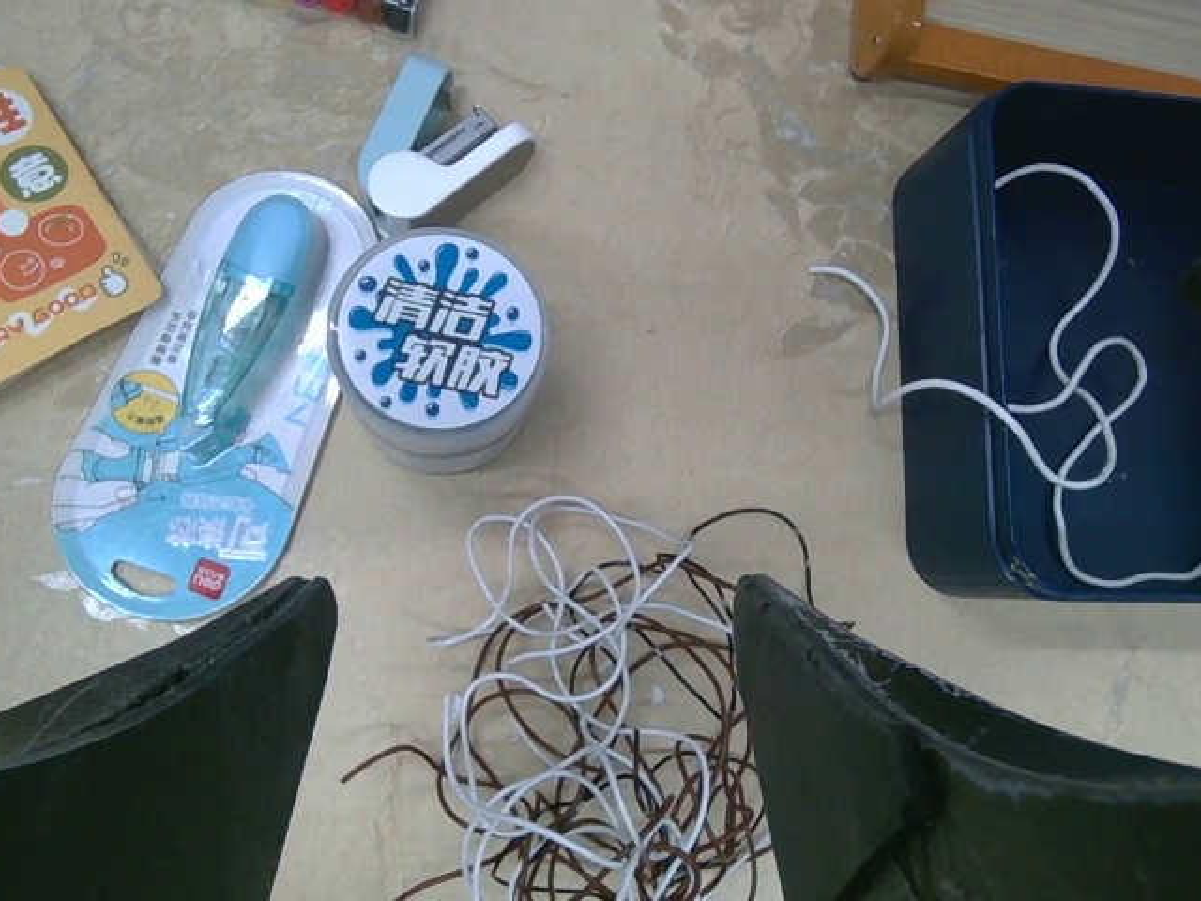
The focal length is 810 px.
(1) Looking at the picture, would you say the round tin located at [436, 310] is left or right of the correction-tape pack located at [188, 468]?
Solution: Right.
(2) The small stapler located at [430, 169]: which way does the correction-tape pack have to move to get there, right or left?
Solution: Right.
(3) Looking at the frame, which way is the correction-tape pack from the small stapler, up or down?
Solution: Down.
(4) Is the correction-tape pack under 20 cm across?
Solution: Yep.
(5) in the photo, does the correction-tape pack have to go down or up to get to the round tin located at [436, 310]?
Solution: Up.
